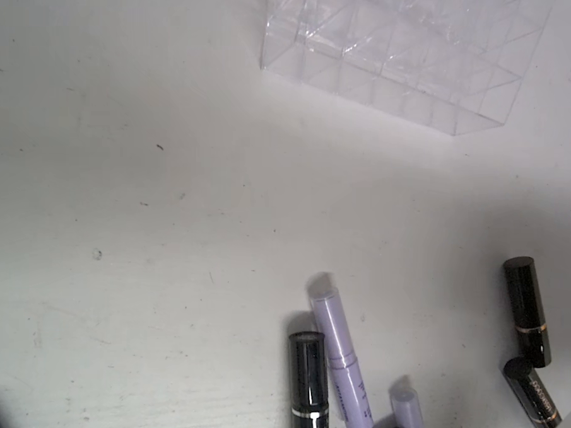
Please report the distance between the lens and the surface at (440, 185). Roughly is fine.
11 inches
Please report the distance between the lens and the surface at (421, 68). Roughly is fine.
11 inches
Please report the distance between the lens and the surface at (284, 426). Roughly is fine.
9 inches
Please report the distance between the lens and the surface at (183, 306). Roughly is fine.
8 inches
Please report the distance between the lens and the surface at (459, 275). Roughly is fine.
12 inches
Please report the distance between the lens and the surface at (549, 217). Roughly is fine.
13 inches
